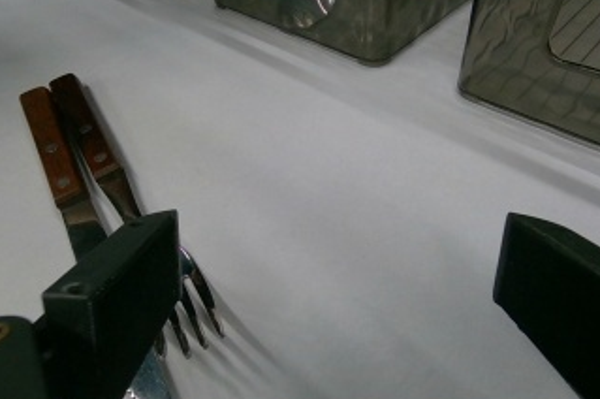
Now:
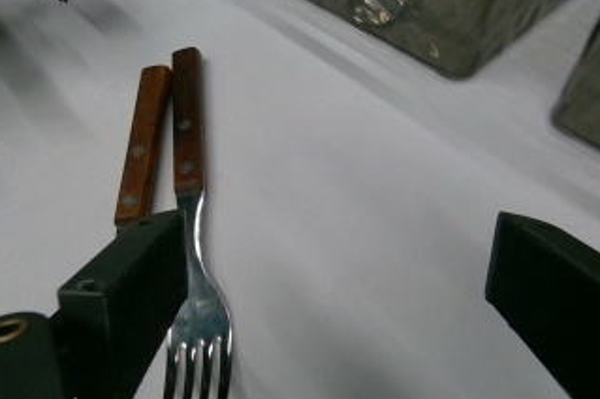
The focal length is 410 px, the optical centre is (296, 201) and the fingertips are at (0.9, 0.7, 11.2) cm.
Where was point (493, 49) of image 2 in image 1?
[404, 39]
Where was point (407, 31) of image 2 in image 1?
[329, 29]
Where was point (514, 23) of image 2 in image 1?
[420, 16]
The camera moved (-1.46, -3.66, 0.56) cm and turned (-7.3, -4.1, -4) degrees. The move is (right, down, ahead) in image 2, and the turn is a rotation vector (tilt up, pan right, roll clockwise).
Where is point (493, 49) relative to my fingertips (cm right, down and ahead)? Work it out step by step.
Same point in image 1: (404, 39)
Lens distortion: small
Without the rotation = (404, 39) rotated by (7.3, 4.1, 4) degrees = (458, -20)
Disparity in y = -20 − 49 = -69 px
Pixels from centre = -20 − 201 = -221 px
Depth = (focal length × move down − pixels from centre × move ahead) / disparity = (410 × (-3.66) − (-221) × 0.56) / (-69) = (-1500.6 − (-123.76)) / (-69) = -1376.84 / (-69) = 20.0 cm
Right of the camera = (x − centre x) × depth / focal length = (493 − 296) × 20.0 / 410 = 9.6 cm
Down from the camera = (y − centre y) × depth / focal length = (49 − 201) × 20.0 / 410 = -7.4 cm
From the fingertips = (right, down, depth) − fingertips = (9.6, -7.4, 20.0) − (0.9, 0.7, 11.2) = (8.7, -8.1, 8.8) cm
Would the fingertips close on that exact spot? no
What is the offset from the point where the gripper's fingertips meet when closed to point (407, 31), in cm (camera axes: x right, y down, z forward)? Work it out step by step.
Same point in image 1: (329, 29)
Lens distortion: small
Without the rotation = (329, 29) rotated by (7.3, 4.1, 4) degrees = (377, -34)
Disparity in y = -34 − 31 = -65 px
Pixels from centre = -34 − 201 = -235 px
Depth = (focal length × move down − pixels from centre × move ahead) / disparity = (410 × (-3.66) − (-235) × 0.56) / (-65) = (-1500.6 − (-131.6)) / (-65) = -1369 / (-65) = 21.1 cm
Right of the camera = (x − centre x) × depth / focal length = (407 − 296) × 21.1 / 410 = 5.7 cm
Down from the camera = (y − centre y) × depth / focal length = (31 − 201) × 21.1 / 410 = -8.7 cm
From the fingertips = (right, down, depth) − fingertips = (5.7, -8.7, 21.1) − (0.9, 0.7, 11.2) = (4.8, -9.4, 9.9) cm
Would the fingertips close on that exact spot? no
